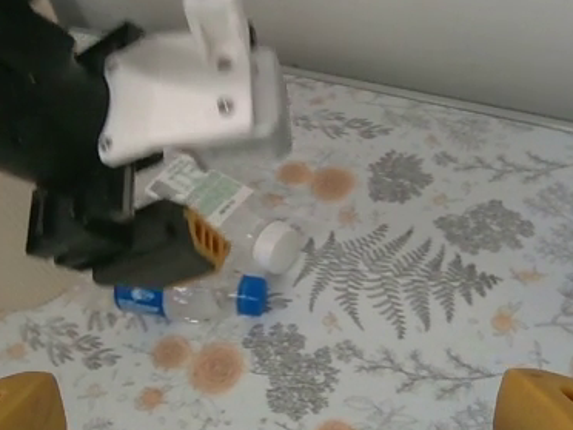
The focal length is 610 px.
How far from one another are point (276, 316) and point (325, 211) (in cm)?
10.8

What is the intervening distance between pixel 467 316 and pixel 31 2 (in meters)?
0.359

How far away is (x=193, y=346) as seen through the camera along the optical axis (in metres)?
0.481

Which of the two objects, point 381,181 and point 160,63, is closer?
point 160,63

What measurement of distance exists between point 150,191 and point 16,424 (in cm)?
46.9

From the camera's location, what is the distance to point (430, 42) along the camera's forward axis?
2.007 feet

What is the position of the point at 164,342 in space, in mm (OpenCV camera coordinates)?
(-97, 101, 487)

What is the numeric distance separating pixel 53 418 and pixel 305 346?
0.379 m

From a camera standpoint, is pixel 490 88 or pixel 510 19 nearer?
pixel 510 19

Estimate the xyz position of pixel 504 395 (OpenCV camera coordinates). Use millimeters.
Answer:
(33, 27, 93)

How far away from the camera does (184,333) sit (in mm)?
490

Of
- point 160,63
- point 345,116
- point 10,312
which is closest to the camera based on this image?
point 160,63

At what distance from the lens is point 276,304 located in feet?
1.602

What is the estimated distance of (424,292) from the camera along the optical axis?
1.537 feet

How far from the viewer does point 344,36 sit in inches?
26.11

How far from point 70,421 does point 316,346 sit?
194 millimetres

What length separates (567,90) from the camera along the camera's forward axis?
575 mm

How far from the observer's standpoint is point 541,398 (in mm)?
82

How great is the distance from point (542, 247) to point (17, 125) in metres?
0.391

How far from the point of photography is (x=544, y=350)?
421 mm

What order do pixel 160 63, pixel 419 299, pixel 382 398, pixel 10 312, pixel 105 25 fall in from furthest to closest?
pixel 105 25 > pixel 10 312 > pixel 419 299 > pixel 382 398 > pixel 160 63

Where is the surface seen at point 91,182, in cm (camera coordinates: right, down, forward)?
(-8.3, -1.4, 25.6)

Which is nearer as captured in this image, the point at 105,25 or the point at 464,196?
the point at 464,196
